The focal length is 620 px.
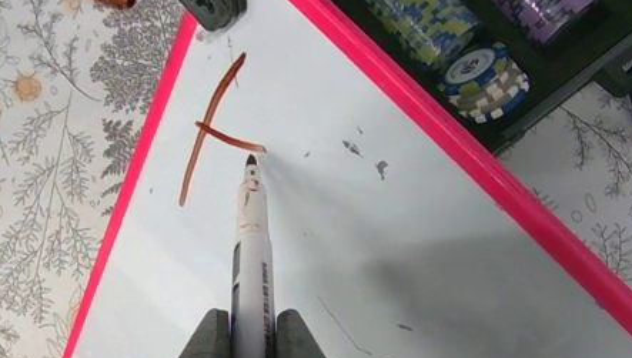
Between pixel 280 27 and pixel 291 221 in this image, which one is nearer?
pixel 280 27

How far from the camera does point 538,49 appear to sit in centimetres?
34.4

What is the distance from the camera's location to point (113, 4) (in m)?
0.426

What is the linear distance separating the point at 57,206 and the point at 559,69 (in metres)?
0.315

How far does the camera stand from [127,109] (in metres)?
0.412

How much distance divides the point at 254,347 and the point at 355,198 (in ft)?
0.198

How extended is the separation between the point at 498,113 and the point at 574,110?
82mm

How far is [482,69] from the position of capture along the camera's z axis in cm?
33.8

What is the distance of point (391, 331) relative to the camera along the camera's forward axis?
0.585ft

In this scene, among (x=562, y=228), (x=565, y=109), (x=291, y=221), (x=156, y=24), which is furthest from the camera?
(x=156, y=24)

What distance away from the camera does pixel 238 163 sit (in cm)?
19.6

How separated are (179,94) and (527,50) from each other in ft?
0.701

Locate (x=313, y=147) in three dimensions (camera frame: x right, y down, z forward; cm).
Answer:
(-0.1, -0.8, 17.5)

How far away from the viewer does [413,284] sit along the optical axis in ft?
0.553

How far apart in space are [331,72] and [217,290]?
0.100 metres

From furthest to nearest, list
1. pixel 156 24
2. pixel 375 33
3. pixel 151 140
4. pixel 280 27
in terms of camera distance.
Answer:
pixel 156 24
pixel 375 33
pixel 151 140
pixel 280 27

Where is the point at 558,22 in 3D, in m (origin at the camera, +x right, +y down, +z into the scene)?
(0.121, -0.078, 0.332)

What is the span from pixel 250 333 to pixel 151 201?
117 mm

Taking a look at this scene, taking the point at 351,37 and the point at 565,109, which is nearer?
the point at 351,37

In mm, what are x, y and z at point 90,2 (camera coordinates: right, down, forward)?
(-158, -123, 432)

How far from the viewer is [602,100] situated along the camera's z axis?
38.8 centimetres

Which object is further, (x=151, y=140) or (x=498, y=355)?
(x=151, y=140)

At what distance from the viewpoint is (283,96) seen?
6.93 inches
